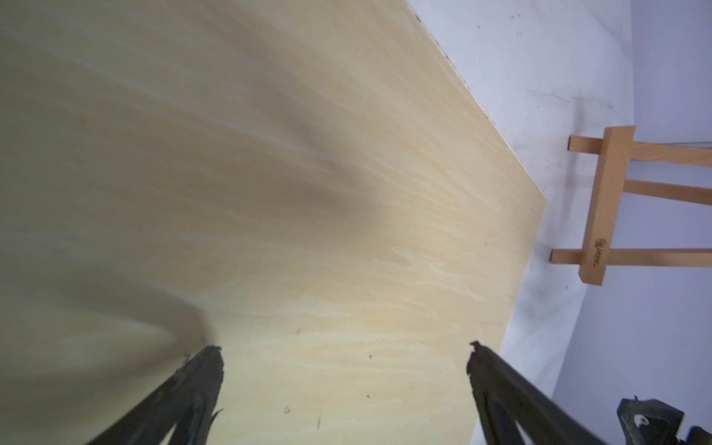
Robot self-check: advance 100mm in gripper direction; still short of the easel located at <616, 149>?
Yes.
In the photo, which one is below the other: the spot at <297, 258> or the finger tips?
The finger tips.
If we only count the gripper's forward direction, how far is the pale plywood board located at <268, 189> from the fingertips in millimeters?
45mm.
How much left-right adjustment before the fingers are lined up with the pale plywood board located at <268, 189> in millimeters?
38mm to the left.
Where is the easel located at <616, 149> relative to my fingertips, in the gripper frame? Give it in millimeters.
321mm to the right, then 23mm up, then 241mm forward.
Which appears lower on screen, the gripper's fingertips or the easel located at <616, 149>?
The gripper's fingertips.
